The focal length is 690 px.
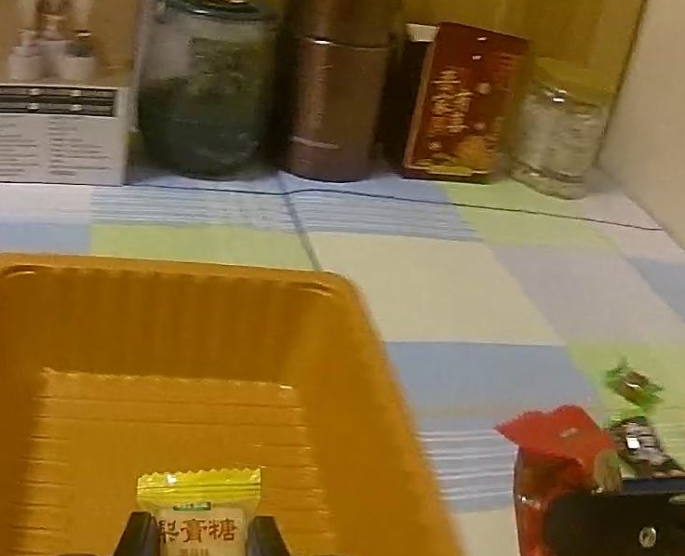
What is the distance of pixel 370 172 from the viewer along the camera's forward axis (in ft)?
2.326

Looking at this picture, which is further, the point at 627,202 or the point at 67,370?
the point at 627,202

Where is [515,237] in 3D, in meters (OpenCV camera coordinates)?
(0.168, -0.041, 0.659)

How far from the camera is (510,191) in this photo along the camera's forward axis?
749mm

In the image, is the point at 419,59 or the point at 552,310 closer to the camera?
the point at 552,310

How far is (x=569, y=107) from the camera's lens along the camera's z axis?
722mm

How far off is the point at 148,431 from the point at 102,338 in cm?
6.2

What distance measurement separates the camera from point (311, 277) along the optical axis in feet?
1.336

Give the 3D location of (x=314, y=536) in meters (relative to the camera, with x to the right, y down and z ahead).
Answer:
(-0.011, 0.126, 0.325)

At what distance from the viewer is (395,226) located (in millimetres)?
624

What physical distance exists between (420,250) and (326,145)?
0.144 meters

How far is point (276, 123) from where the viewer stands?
66.4cm

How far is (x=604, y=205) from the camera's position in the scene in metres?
0.788

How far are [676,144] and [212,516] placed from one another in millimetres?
791

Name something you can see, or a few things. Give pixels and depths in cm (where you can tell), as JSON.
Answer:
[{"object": "glass jar", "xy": [211, 80]}, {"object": "red box", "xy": [467, 103], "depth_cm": 68.4}, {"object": "orange tray", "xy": [2, 368], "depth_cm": 31.4}, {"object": "red packet", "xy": [551, 480], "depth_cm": 18.8}, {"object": "white box", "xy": [58, 71], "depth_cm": 50.9}, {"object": "clear jar", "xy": [560, 131]}]

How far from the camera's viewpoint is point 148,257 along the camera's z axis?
1.648 feet

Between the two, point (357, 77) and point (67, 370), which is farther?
point (357, 77)

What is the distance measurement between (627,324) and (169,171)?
1.421ft
